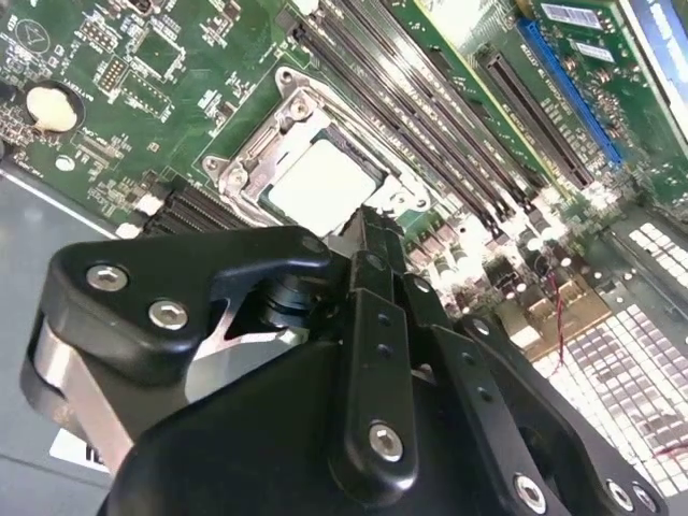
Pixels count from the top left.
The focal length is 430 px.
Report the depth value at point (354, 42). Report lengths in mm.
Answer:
Looks like 178 mm.
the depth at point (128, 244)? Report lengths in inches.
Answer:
It's roughly 3.1 in from the lens.
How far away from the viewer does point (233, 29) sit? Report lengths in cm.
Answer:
Depth: 17.4 cm.
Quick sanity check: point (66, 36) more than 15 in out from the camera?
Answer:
No.
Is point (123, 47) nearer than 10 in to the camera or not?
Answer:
Yes.
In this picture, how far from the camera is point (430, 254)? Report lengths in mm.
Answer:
It's 248 mm away.
